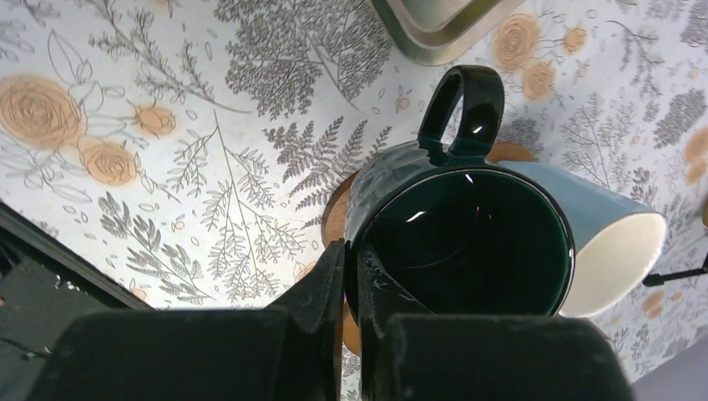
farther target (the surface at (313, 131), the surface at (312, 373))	the surface at (313, 131)
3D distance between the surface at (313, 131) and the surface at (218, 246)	11.1 cm
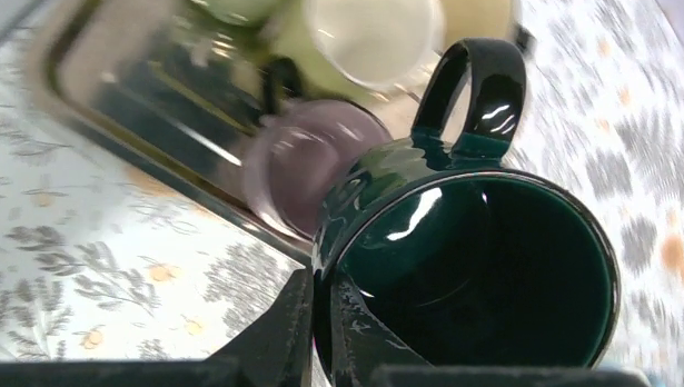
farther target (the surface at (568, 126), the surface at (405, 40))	the surface at (568, 126)
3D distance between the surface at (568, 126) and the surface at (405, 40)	28.3 cm
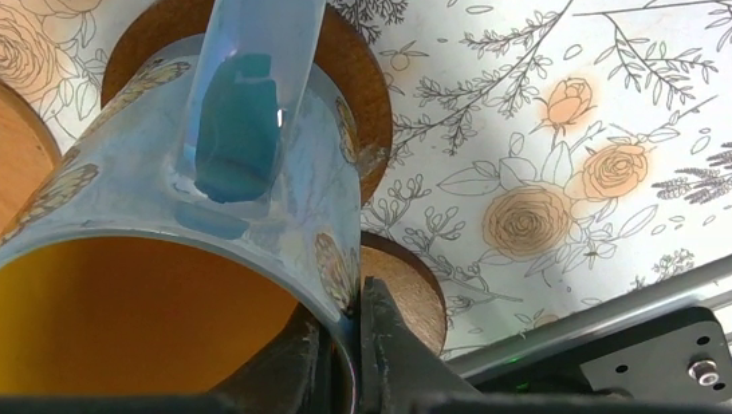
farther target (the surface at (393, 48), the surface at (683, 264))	the surface at (683, 264)
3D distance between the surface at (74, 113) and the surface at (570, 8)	19.0 cm
